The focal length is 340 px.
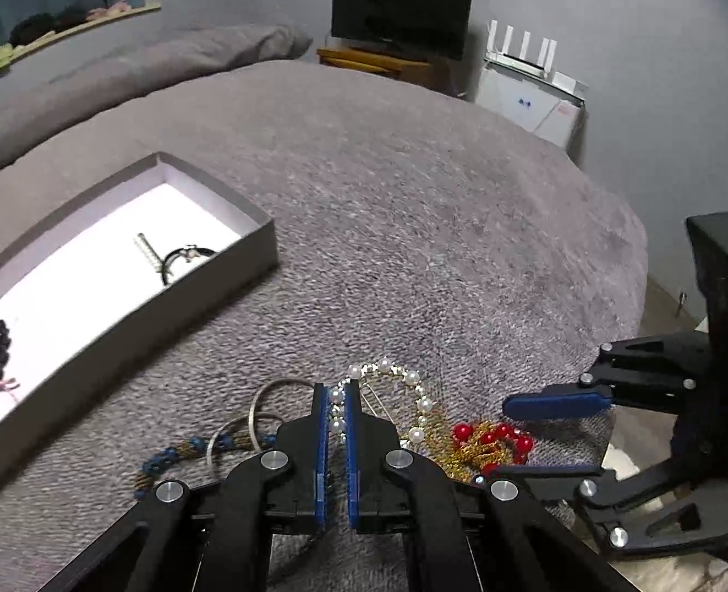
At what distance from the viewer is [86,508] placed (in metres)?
0.09

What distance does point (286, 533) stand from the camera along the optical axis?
63 millimetres

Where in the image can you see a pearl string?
[412, 387]

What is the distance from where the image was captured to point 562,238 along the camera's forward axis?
30.9 centimetres

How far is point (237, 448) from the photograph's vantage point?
0.14 metres

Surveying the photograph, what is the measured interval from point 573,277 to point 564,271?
0.035ft

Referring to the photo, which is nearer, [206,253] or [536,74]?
[206,253]

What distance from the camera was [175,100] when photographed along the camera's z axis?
0.50 meters

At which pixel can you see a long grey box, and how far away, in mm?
[228,288], 182 mm

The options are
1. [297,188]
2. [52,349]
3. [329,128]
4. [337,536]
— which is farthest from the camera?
[329,128]

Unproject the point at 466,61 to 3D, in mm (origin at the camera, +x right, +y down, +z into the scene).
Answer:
(447, -976, 1126)

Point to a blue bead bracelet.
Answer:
(168, 456)

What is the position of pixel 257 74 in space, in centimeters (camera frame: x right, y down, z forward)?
(-23.2, -51.5, 63.2)

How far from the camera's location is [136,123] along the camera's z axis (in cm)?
42.6

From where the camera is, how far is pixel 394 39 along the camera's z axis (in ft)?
3.80

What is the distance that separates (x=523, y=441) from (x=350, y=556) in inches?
4.10

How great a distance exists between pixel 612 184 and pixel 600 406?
1.34 meters

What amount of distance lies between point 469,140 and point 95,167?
1.651 ft

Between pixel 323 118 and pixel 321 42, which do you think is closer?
pixel 323 118

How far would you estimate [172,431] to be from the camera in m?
0.13

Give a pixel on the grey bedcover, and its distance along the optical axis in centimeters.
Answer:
(421, 211), 27.3 centimeters
